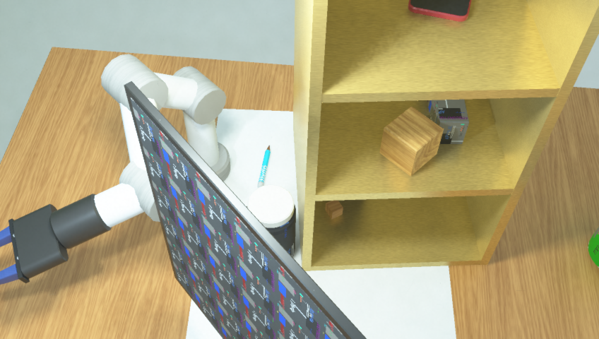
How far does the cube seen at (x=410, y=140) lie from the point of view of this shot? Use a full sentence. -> Seen from the camera, the cube seen at (x=410, y=140) lies at a depth of 85.5 centimeters.
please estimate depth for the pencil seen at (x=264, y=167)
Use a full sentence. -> Seen from the camera, the pencil seen at (x=264, y=167) lies at a depth of 113.0 centimeters.
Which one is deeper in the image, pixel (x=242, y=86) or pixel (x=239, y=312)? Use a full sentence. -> Out of pixel (x=239, y=312) and pixel (x=242, y=86), the one further from the camera is pixel (x=242, y=86).
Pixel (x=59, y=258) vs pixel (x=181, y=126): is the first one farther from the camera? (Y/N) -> N
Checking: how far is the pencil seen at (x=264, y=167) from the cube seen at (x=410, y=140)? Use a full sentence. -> A string stretched from the pencil seen at (x=264, y=167) to the cube seen at (x=410, y=140) would measure 33.9 centimeters.
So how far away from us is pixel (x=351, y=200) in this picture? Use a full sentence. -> Measured from the camera, pixel (x=351, y=200) is 108.8 centimeters away.
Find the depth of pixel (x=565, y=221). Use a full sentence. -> The distance between the lens and pixel (x=565, y=221) is 108.9 centimeters.
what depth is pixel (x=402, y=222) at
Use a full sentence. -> The distance from the camera to pixel (x=402, y=222) comes out to 106.5 centimeters.
